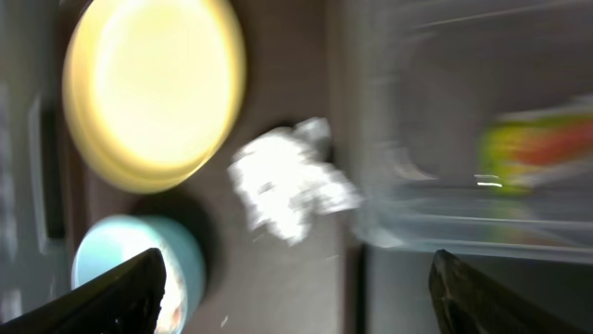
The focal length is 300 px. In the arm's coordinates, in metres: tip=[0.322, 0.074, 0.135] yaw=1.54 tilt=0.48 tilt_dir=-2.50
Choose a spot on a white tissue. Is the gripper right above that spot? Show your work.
White tissue: at (289, 186)
Going straight down, the gripper lands at: (350, 203)
Error right in the picture ≈ -0.041 m
Error up in the picture ≈ 0.013 m
Picture right, in the arm's axes = (cos(yaw), sin(yaw)) = (cos(1.54), sin(1.54)) = (0.031, 1.000)
Picture up, in the arm's axes = (-sin(yaw), cos(yaw)) = (-1.000, 0.031)
Move = error right × picture right + error up × picture up = -0.041 × (0.031, 1.000) + 0.013 × (-1.000, 0.031) = (-0.014, -0.041) m
Goal = tip + move = (0.322, 0.074) + (-0.014, -0.041) = (0.308, 0.033) m
Length of the move = √((-0.014)² + (-0.041)²) = 0.043 m
Lined up (within 0.02 m)? 0.043 ≥ 0.02, so no
